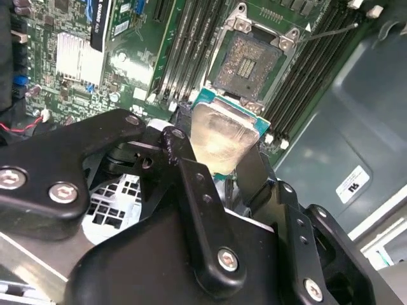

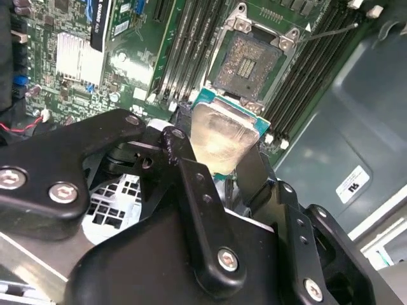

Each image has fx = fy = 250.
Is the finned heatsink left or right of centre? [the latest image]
Left.
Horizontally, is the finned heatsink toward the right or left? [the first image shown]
Left.
